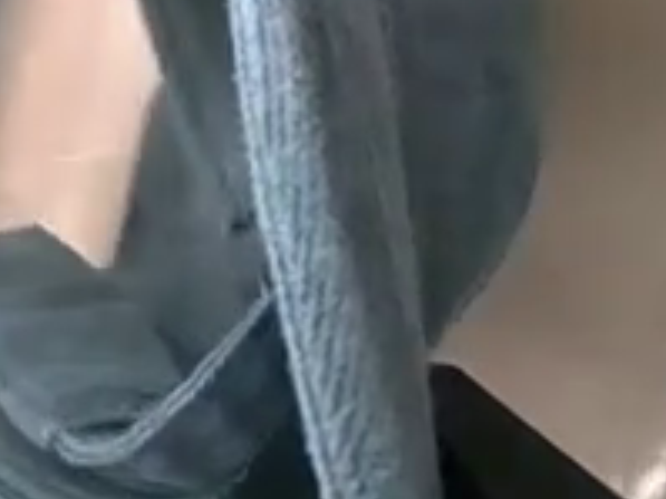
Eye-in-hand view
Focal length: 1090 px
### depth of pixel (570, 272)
23.0 centimetres

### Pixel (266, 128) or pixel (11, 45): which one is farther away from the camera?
Pixel (11, 45)

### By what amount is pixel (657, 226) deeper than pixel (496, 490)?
14.3 centimetres

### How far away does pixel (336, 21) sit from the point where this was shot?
8.4 centimetres

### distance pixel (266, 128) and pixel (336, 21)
1.1 centimetres

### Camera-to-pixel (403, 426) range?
7.6 centimetres

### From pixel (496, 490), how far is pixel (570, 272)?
15.7 centimetres

